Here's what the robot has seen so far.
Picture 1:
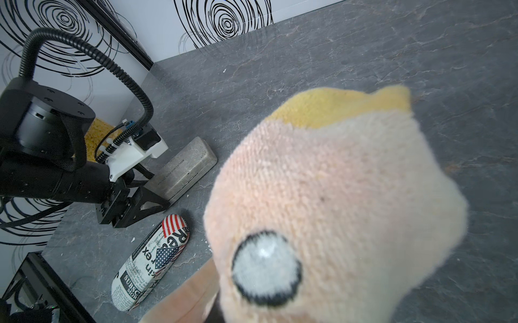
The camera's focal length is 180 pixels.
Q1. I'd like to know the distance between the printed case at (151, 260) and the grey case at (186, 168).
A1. 15.1 centimetres

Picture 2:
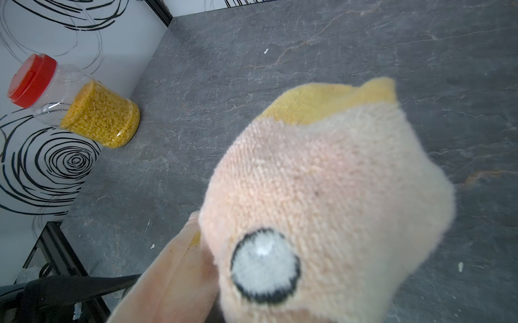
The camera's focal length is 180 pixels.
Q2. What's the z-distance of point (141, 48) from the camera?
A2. 62.1 centimetres

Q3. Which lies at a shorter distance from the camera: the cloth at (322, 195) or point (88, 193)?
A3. the cloth at (322, 195)

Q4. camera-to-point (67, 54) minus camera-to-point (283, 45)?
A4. 11.8 centimetres

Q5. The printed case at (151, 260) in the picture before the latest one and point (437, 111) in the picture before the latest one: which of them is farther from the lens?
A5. the printed case at (151, 260) in the picture before the latest one

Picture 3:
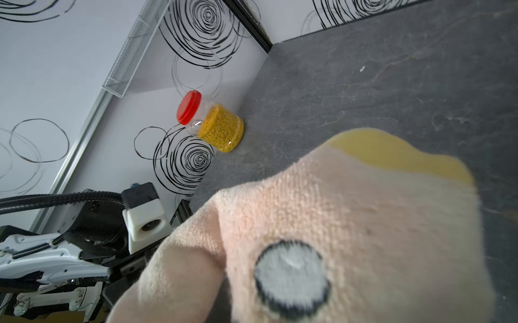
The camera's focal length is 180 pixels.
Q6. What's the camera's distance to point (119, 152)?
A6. 62.4 centimetres

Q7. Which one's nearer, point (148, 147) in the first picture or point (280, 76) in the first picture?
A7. point (148, 147) in the first picture

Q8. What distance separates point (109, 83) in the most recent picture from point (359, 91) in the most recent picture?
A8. 64.4 centimetres

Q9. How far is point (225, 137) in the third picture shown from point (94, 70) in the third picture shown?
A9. 41.9 centimetres

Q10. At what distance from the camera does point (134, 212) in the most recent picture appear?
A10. 17.7 centimetres

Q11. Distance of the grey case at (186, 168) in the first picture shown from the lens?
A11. 34.3 centimetres

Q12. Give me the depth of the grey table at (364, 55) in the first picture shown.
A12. 31.6 centimetres

